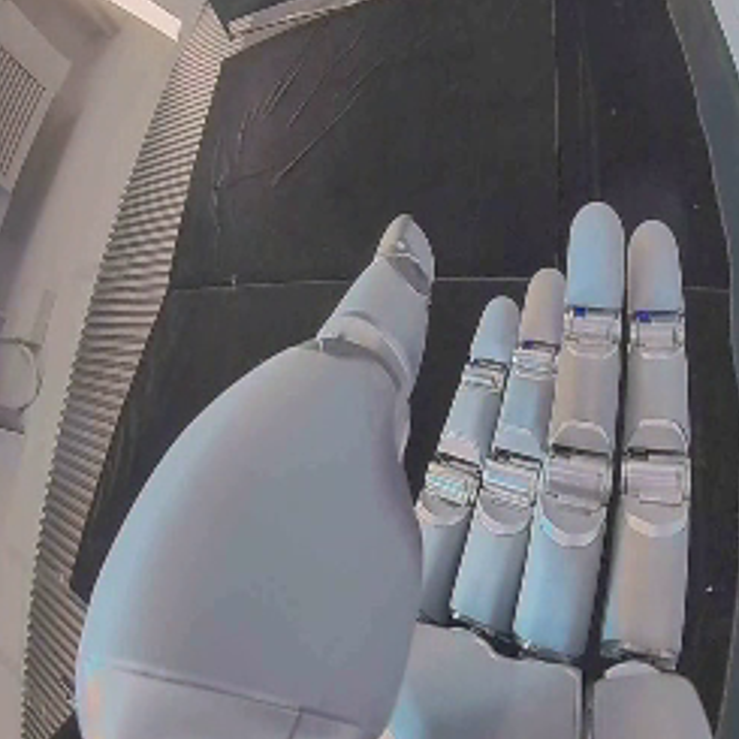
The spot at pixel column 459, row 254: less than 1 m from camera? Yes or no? yes
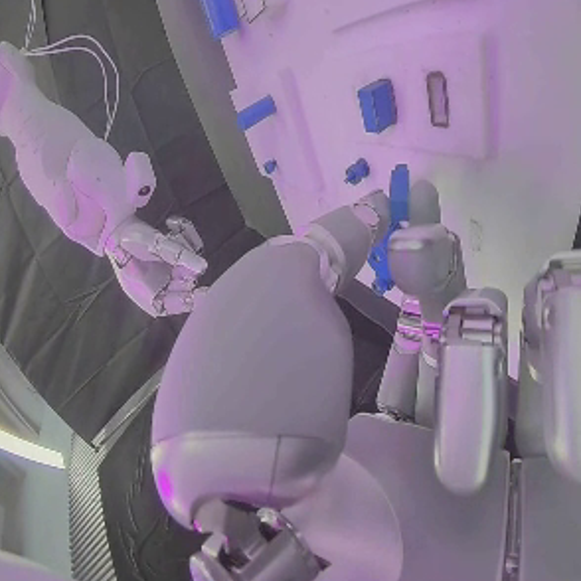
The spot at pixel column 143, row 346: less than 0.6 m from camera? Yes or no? no
